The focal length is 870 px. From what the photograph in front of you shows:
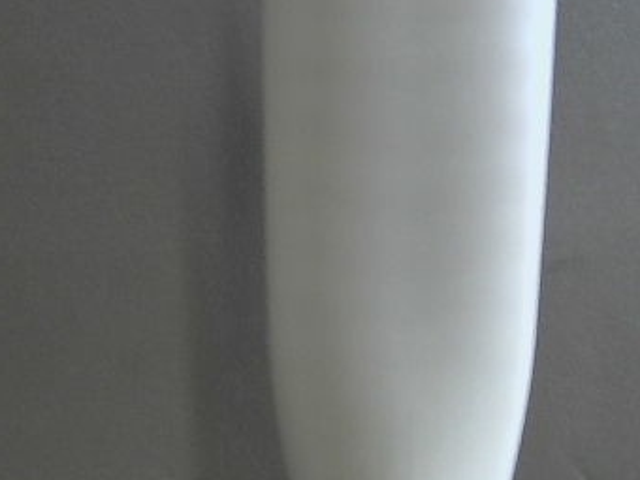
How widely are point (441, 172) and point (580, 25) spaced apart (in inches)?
6.07

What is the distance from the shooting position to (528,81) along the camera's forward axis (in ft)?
0.389

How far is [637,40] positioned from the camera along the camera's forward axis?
24.9 cm

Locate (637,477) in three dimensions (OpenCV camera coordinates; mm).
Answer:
(92, 69, 252)

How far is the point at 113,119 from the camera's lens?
9.34 inches

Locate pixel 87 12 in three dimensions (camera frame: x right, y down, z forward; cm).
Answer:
(-6.2, -6.1, 23.6)

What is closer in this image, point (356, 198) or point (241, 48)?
point (356, 198)

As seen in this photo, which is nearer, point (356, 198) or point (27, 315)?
point (356, 198)

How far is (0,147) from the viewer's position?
0.769 feet

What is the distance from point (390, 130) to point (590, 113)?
0.152 m

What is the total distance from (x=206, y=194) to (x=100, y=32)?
0.051 m

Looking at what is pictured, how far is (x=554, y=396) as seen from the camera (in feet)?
0.817

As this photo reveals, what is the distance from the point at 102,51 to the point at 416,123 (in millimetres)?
146

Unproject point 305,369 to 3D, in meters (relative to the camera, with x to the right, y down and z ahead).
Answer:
(-0.002, 0.018, 0.117)

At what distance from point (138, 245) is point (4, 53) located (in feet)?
0.203

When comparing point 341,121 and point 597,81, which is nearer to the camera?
point 341,121

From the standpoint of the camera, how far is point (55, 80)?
235 mm

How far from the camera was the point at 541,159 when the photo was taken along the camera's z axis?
121 millimetres

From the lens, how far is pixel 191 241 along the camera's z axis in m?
0.240

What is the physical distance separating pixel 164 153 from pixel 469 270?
142mm

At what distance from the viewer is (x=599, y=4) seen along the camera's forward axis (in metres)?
0.248
